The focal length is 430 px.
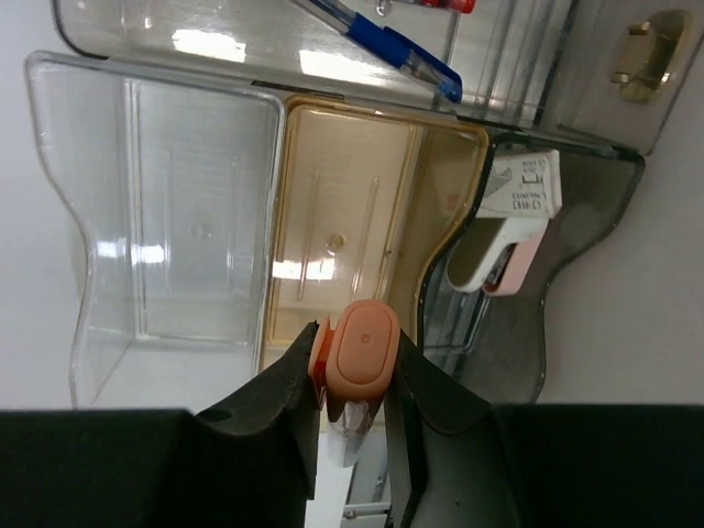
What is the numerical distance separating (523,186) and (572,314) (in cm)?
8.0

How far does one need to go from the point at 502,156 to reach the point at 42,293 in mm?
246

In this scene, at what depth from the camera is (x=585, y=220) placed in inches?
8.59

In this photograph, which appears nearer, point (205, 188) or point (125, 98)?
point (125, 98)

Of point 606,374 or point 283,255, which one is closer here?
point 606,374

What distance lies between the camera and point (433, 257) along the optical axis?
208mm

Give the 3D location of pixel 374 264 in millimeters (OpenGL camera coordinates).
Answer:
(9, 3, -257)

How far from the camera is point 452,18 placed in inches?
8.05

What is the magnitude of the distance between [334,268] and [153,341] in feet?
0.380

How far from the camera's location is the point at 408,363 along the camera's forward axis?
0.104 m

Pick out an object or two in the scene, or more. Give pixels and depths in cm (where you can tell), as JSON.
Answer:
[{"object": "smoky container", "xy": [495, 330], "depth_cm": 28.1}, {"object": "blue pen", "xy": [385, 44], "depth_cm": 19.2}, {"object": "amber container", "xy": [341, 187], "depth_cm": 23.2}, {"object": "long clear container", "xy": [132, 28]}]

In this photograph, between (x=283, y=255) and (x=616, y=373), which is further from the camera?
(x=283, y=255)

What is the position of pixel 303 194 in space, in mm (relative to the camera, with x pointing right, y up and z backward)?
(-30, 40, -229)

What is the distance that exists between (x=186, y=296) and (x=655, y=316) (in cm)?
23.4

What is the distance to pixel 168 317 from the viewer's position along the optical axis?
0.250m

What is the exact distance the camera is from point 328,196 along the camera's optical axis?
0.232 meters

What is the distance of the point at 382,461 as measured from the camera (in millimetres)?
351

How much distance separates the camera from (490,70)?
0.719 ft
